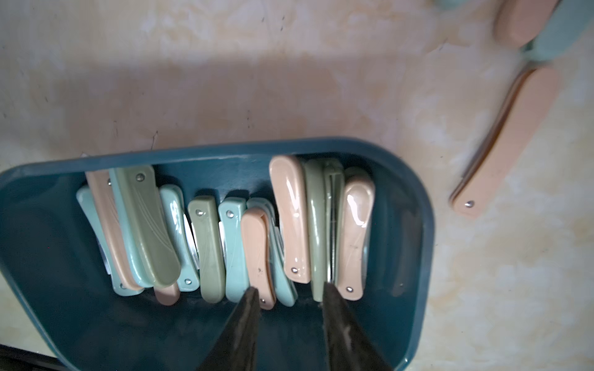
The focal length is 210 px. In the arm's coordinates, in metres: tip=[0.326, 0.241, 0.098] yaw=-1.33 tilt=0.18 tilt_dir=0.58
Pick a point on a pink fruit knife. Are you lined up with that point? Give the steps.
Pink fruit knife: pixel (290, 218)
Spot straight below the gripper: (298, 231)
Error right in the image ≈ -0.006 m
Error up in the image ≈ 0.009 m
Image right, in the arm's axes = (cos(yaw), sin(yaw)) = (cos(-1.33), sin(-1.33)) = (0.238, -0.971)
Image up, in the arm's axes = (-sin(yaw), cos(yaw)) = (0.971, 0.238)
Move = error right × image right + error up × image up = -0.006 × (0.238, -0.971) + 0.009 × (0.971, 0.238) = (0.007, 0.008) m
Goal = tip + move = (0.326, 0.241) + (0.007, 0.008) = (0.333, 0.249) m
Length of the move = √(0.007² + 0.008²) = 0.011 m
Lined up (within 0.02 m)? 0.011 < 0.02, so yes
